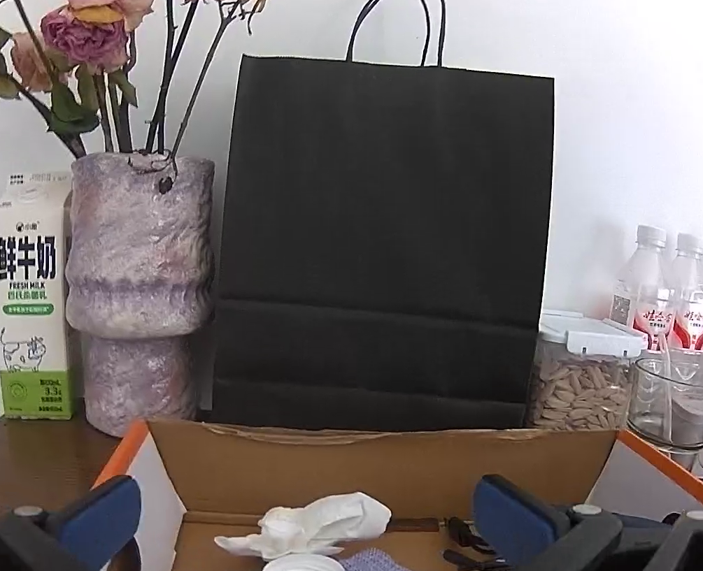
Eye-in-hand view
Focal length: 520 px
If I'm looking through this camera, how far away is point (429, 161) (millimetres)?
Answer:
Roughly 398 mm.
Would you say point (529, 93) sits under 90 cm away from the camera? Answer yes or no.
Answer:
Yes.
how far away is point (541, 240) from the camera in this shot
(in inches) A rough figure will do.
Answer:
Roughly 15 in.
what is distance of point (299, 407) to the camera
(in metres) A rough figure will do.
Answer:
Roughly 0.41 m.
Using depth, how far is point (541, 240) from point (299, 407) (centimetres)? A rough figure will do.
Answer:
Roughly 23 cm.
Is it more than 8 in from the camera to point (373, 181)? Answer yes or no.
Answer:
Yes.
